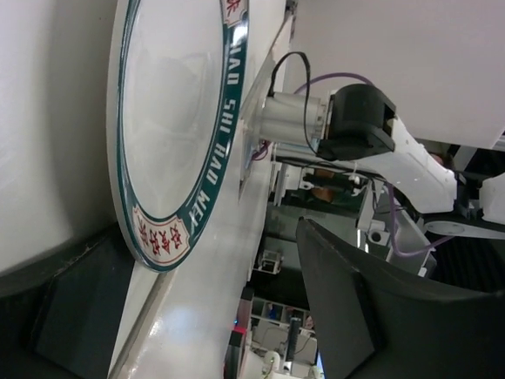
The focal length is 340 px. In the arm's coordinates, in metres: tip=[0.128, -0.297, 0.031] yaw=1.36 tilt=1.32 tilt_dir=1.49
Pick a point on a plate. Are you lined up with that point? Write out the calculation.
Plate: at (177, 64)
Where the gripper would land if lowered straight down: (146, 213)
Gap right in the image: about 0.057 m
Gap up in the image: about 0.046 m
Image right, in the arm's axes = (cos(yaw), sin(yaw)) = (cos(1.36), sin(1.36)) = (0.209, 0.978)
Image up, in the arm's axes = (-sin(yaw), cos(yaw)) = (-0.978, 0.209)
Move = gap right * image right + gap up * image up = 0.057 * (0.209, 0.978) + 0.046 * (-0.978, 0.209) = (-0.033, 0.065) m
New position = tip + move = (0.128, -0.297) + (-0.033, 0.065) = (0.095, -0.232) m
Length of the move = sqrt((-0.033)^2 + 0.065^2) = 0.073 m
Lined up (within 0.02 m)? 0.073 >= 0.02, so no
